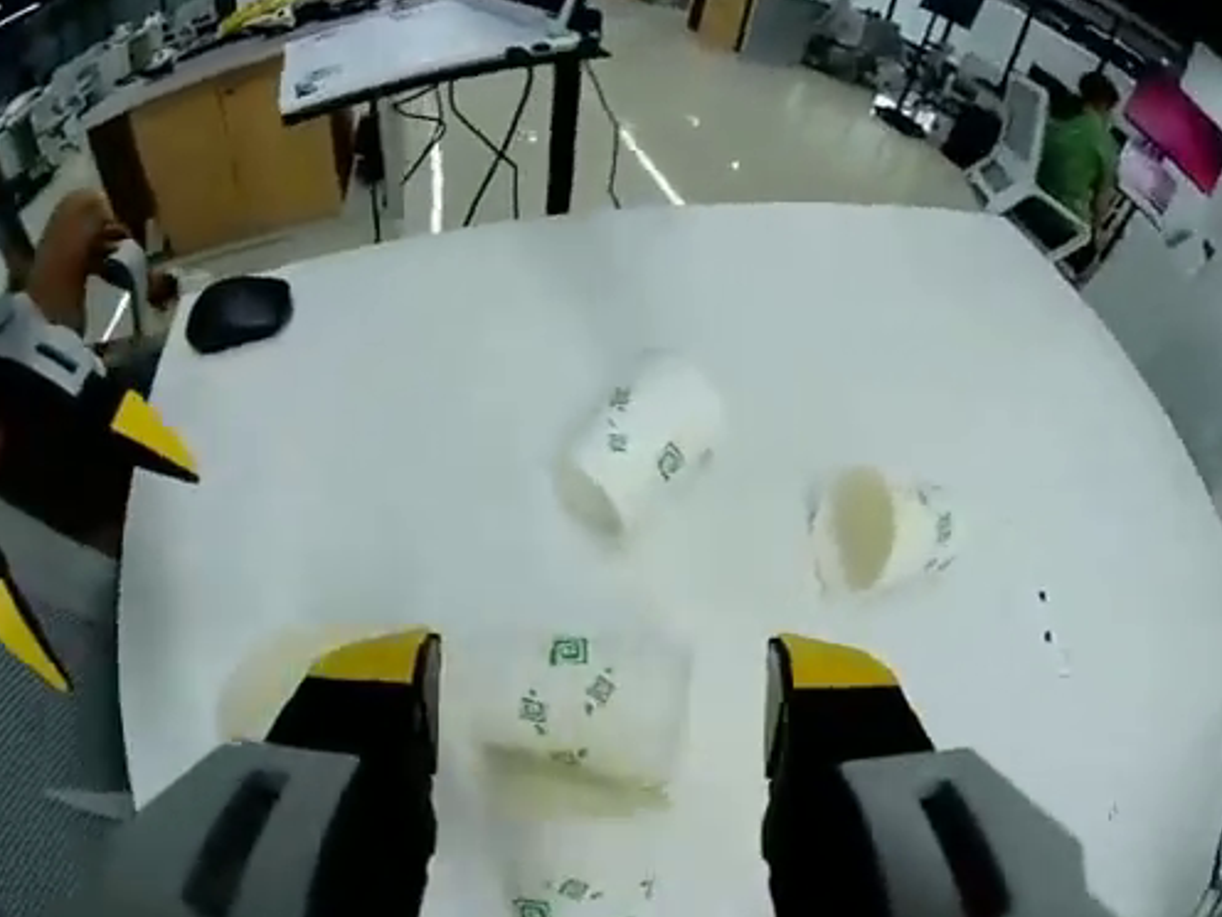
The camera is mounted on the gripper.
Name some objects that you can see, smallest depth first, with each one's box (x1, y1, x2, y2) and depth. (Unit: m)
1. white paper cup: [451, 634, 690, 789]; 0.165 m
2. white paper cup: [811, 468, 961, 594]; 0.240 m
3. white paper cup: [559, 357, 724, 535]; 0.252 m
4. black computer mouse: [185, 276, 293, 355]; 0.328 m
5. wooden cabinet: [128, 57, 342, 254]; 1.281 m

